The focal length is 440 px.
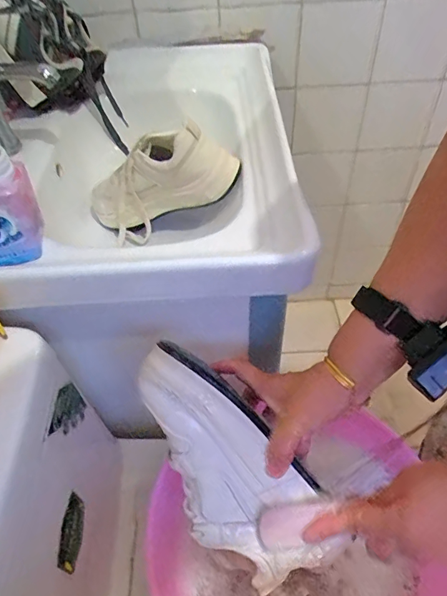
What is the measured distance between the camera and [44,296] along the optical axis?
0.481 m

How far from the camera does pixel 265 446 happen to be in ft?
1.274

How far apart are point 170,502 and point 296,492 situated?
0.577ft

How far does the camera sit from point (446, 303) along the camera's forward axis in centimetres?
37.8

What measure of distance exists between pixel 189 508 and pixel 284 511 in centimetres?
8.6

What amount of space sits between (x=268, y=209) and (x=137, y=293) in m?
0.196

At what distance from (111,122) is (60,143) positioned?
0.113 meters

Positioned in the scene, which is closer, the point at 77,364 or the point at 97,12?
the point at 77,364

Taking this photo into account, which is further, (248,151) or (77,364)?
(248,151)

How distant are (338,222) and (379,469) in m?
0.831

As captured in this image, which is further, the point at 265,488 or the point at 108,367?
the point at 108,367

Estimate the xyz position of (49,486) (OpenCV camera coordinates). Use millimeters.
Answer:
(-239, 258, 606)

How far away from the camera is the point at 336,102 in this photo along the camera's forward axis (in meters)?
0.962

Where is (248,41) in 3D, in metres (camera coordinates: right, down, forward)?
(0.048, -0.502, 0.866)

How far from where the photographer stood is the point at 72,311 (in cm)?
50.9

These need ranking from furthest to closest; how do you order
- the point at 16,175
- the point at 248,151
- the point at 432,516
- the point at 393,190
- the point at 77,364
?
the point at 393,190
the point at 248,151
the point at 77,364
the point at 16,175
the point at 432,516

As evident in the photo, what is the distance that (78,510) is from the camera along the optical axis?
0.505 m

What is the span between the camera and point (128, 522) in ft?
2.141

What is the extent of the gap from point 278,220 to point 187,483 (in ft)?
1.011

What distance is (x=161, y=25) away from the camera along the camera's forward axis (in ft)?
2.746

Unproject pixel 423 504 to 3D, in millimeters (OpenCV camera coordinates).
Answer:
(153, 158, 338)

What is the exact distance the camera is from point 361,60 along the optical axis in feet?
2.951

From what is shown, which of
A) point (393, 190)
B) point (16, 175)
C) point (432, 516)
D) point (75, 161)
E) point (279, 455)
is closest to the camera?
point (432, 516)
